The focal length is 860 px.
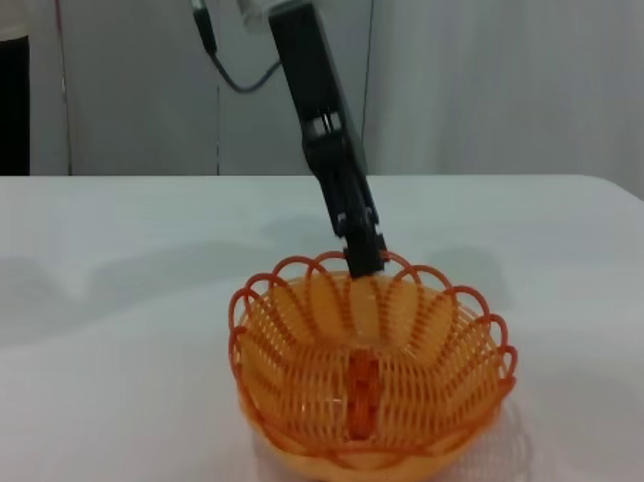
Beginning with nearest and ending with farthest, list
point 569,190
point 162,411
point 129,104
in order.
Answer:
1. point 162,411
2. point 569,190
3. point 129,104

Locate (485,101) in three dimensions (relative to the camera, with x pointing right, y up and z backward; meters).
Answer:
(0.225, 0.192, -1.184)

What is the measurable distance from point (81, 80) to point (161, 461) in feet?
3.773

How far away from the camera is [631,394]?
49.1cm

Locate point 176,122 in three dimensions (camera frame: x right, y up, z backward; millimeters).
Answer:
(-255, 208, -1498)

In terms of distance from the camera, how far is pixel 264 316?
0.456 meters

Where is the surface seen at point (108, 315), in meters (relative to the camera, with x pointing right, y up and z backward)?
(-0.129, -0.045, -0.517)

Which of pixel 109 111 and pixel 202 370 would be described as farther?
pixel 109 111

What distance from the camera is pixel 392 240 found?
0.660 metres

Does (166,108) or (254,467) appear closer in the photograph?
(254,467)

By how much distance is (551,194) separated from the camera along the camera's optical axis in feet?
2.611

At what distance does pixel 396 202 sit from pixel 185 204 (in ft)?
0.598

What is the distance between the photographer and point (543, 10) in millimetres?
1027

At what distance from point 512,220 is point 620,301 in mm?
147

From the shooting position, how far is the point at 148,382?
17.93 inches

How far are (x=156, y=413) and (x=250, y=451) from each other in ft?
0.180

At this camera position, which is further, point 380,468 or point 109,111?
point 109,111

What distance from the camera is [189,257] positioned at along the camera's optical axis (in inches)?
23.63

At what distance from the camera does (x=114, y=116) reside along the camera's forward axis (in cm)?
147.1

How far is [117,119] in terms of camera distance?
1.474 meters

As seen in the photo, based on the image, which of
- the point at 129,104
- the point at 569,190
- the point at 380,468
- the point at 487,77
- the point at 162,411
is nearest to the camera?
the point at 380,468

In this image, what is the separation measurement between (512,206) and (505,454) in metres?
0.364

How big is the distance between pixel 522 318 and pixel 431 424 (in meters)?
0.174
